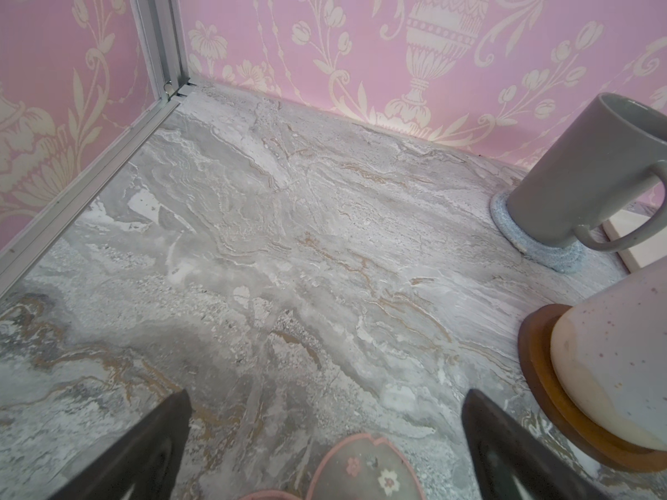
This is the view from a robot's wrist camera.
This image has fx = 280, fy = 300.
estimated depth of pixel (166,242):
20.9 centimeters
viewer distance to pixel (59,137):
25.2 centimeters
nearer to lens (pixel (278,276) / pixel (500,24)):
pixel (278,276)
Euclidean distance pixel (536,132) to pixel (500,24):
14.8 centimeters
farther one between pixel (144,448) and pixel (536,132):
pixel (536,132)
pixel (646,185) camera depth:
23.4 centimeters
